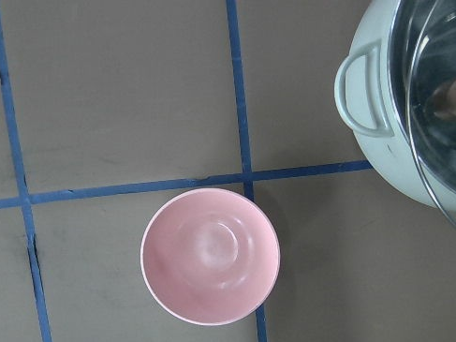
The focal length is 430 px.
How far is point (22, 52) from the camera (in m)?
0.441
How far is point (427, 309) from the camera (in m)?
0.479
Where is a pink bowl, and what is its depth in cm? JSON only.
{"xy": [209, 244], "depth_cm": 45.9}
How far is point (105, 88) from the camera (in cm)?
44.6
